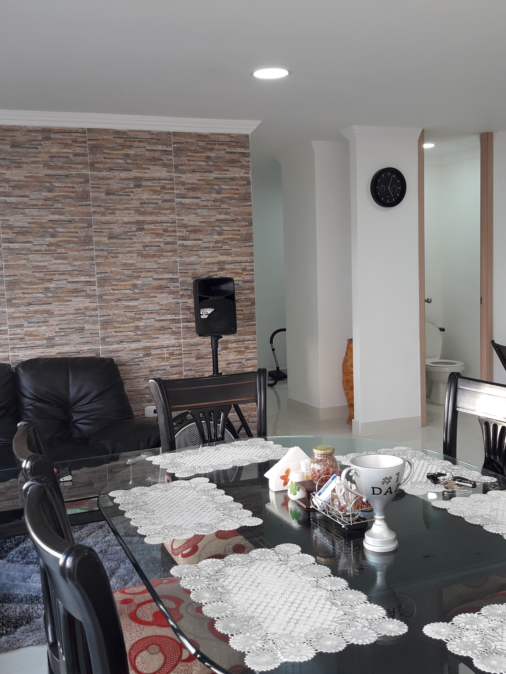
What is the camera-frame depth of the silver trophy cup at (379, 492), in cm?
171.7
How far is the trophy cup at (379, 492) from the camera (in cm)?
171.7
